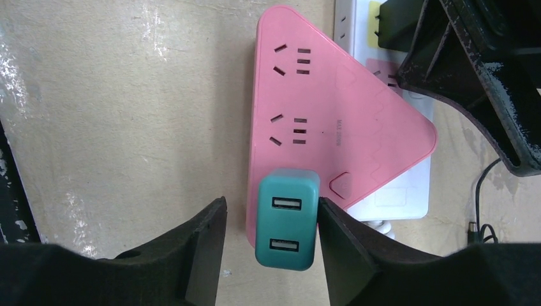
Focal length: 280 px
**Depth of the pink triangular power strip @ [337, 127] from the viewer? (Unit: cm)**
~16.1 centimetres.

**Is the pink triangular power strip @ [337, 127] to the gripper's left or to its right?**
Right.

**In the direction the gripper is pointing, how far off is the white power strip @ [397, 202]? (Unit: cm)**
~3.7 centimetres.

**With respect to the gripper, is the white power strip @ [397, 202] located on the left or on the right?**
Right.

